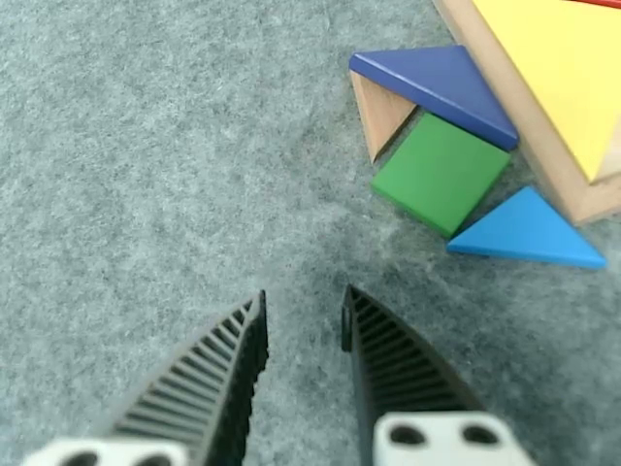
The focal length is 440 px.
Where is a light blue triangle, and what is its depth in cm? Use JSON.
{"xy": [529, 232], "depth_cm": 13.5}
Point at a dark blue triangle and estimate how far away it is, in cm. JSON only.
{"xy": [441, 82], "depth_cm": 15.6}
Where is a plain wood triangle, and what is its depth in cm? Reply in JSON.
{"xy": [383, 111], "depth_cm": 16.3}
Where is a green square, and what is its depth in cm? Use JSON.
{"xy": [441, 174], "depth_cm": 14.8}
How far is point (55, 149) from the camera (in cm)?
19.4
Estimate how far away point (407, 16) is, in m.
0.181
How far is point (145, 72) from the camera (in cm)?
19.8
